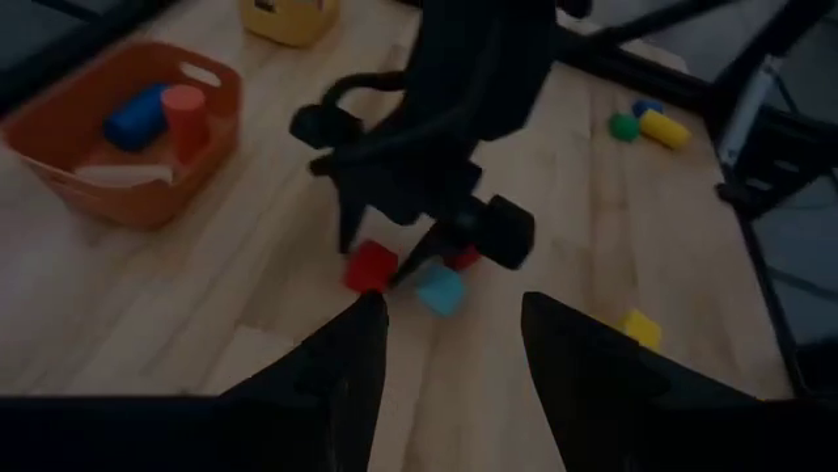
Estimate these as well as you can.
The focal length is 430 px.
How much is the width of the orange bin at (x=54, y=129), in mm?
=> 159
